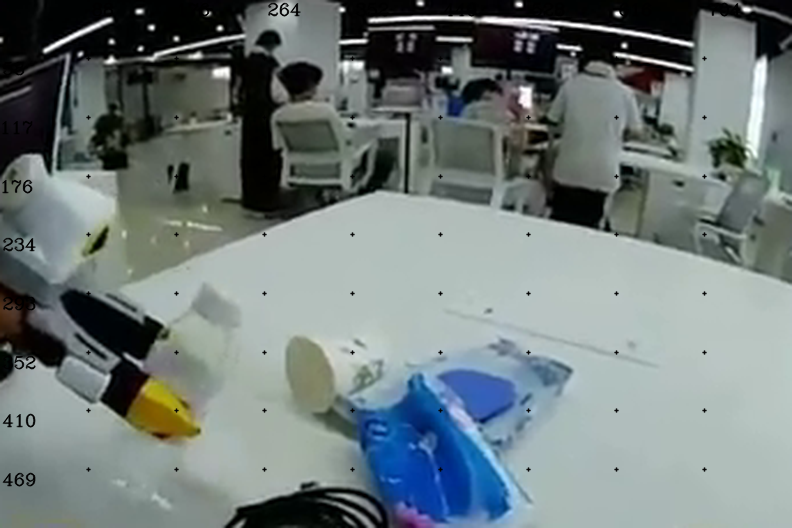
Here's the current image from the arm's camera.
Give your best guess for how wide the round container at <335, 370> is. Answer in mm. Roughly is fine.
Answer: That'd be about 62 mm.
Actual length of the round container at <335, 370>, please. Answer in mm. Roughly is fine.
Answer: Approximately 90 mm.
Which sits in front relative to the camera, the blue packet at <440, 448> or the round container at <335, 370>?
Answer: It's the blue packet.
